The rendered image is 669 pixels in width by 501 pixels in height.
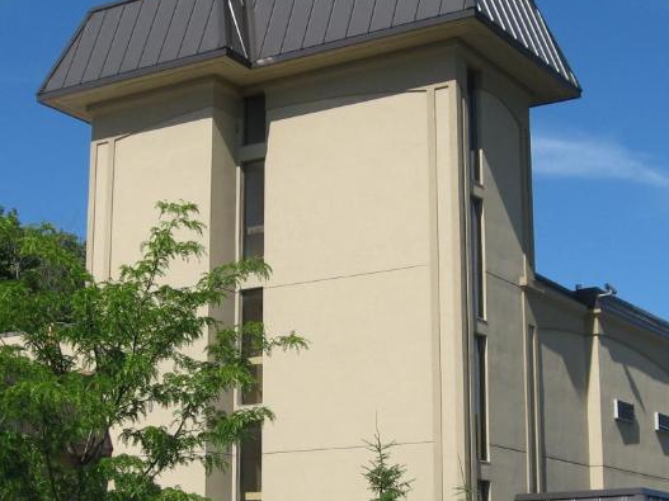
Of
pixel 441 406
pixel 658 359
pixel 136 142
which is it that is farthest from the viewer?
pixel 658 359

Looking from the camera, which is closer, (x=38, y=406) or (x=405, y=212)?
(x=38, y=406)

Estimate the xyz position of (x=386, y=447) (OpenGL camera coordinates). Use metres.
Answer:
(1.03, -3.89, -25.45)

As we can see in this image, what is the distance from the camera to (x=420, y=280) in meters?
25.9

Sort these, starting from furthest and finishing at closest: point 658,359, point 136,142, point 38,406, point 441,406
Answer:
1. point 658,359
2. point 136,142
3. point 441,406
4. point 38,406

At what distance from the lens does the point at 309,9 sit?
2809cm

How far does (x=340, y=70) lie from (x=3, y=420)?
45.6ft

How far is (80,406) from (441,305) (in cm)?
1144

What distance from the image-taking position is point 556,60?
29.8 m

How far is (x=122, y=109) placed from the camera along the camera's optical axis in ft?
98.2

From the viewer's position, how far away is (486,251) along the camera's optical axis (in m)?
26.8

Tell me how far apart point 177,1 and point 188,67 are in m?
2.20

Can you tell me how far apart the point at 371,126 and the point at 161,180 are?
16.4 ft

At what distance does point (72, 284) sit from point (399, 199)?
11156 mm

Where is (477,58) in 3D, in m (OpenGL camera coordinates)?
(3.06, 4.08, -27.56)

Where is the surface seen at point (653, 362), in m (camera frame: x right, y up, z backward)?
(8.66, -3.03, -34.76)

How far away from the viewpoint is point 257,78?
28690mm

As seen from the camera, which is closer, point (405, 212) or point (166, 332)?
point (166, 332)

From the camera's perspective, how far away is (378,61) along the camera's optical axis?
27.5m

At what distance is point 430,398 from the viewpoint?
25.2 meters

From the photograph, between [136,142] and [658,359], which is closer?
[136,142]

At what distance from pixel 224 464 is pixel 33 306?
337 centimetres

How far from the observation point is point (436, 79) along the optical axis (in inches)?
1051
